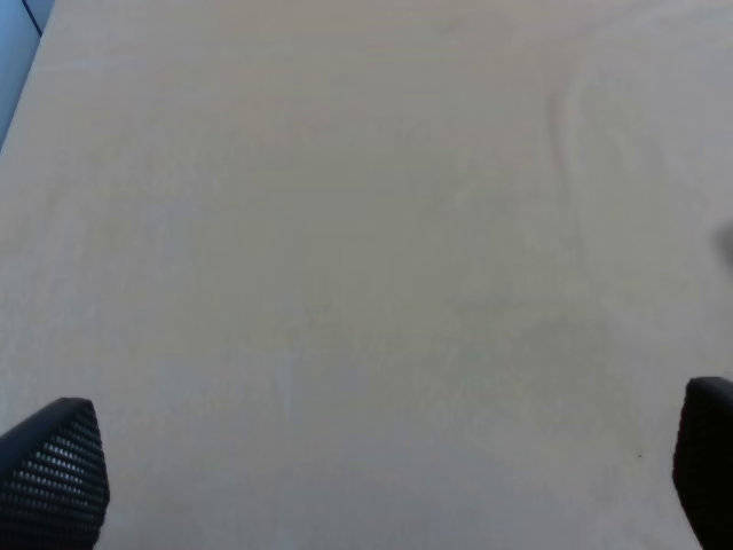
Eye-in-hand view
(1) So how far is the spot at [393, 516] from the spot at [276, 222], in m? No need to be exact. Answer in a sentence.
Solution: I get 0.20 m.
(2) Under 0.18 m from the camera, the spot at [318, 257]? Answer yes or no.
Solution: no
(3) I'd like the distance from the camera to the spot at [519, 135]. Measure in m. No need to be exact. Tell me briefly.
Solution: About 0.49 m.
(4) Identify whichever of the spot at [276, 222] and the spot at [393, 516] lies farther from the camera. Answer in a sentence.
Solution: The spot at [276, 222] is farther.
(5) How far back from the lens is the spot at [236, 521], in m? No need to be exact. Answer in a sentence.
Solution: It's roughly 0.35 m from the lens.
